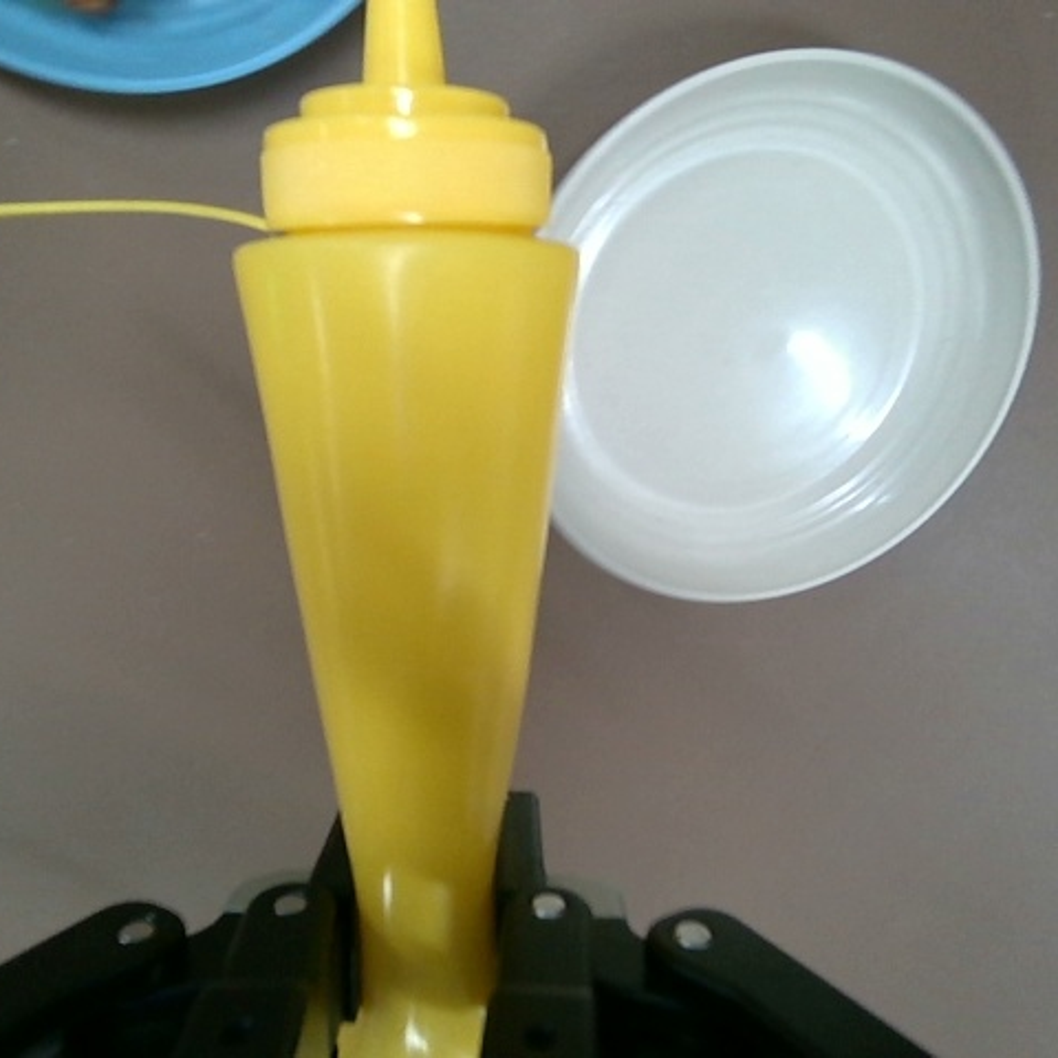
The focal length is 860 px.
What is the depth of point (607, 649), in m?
0.382
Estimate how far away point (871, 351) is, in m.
0.326
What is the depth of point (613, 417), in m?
0.325
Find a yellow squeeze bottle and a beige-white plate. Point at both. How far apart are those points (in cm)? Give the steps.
Yellow squeeze bottle: pixel (408, 552), depth ≈ 9.7 cm
Beige-white plate: pixel (794, 333), depth ≈ 32.0 cm
Offset in the image plane ≈ 14.3 cm
Depth offset = 32.0 − 9.7 = 22.3 cm
Total distance = √(offset in the image plane² + depth offset²) = √(14.3² + 22.3²) = 26.5 cm
